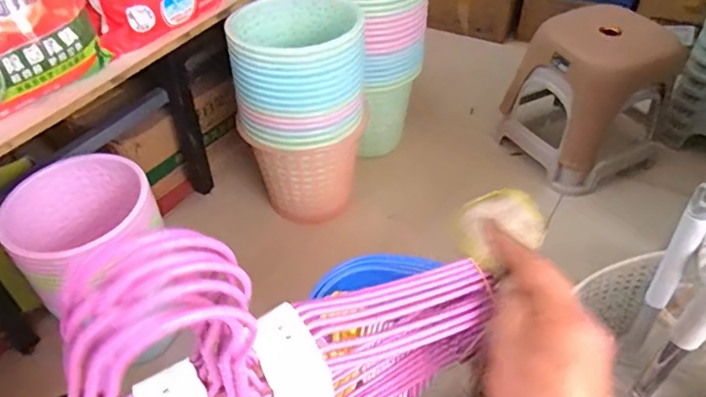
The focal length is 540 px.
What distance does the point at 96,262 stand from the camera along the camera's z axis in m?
0.174

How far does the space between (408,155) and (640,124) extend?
555 mm

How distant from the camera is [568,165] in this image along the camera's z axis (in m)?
1.309

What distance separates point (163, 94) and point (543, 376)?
1070mm

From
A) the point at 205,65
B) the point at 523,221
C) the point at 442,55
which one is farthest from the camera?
the point at 442,55

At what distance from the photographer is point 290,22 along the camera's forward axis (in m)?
1.135

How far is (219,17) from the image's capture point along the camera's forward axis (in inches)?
40.93

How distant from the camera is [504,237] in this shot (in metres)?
0.360

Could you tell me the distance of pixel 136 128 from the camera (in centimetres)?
115.6

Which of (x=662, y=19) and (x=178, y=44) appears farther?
(x=662, y=19)

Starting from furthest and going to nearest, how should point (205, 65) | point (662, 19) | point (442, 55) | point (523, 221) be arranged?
point (442, 55), point (662, 19), point (205, 65), point (523, 221)

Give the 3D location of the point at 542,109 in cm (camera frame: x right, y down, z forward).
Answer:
(52.3, -24.8, 154.4)

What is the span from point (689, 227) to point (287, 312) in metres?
0.483

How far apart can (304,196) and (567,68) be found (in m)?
0.642

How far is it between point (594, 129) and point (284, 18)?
0.730 metres

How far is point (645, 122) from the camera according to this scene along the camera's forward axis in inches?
52.60

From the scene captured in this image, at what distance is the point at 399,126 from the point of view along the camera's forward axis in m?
1.446

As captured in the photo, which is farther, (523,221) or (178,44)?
(178,44)

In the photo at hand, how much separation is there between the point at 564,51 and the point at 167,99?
0.890 meters

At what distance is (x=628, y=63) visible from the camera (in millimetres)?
1196

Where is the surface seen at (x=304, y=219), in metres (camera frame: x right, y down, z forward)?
(-0.115, 0.048, 1.261)

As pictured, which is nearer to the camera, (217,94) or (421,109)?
(217,94)

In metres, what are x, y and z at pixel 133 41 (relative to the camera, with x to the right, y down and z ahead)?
(-0.389, -0.279, 0.940)
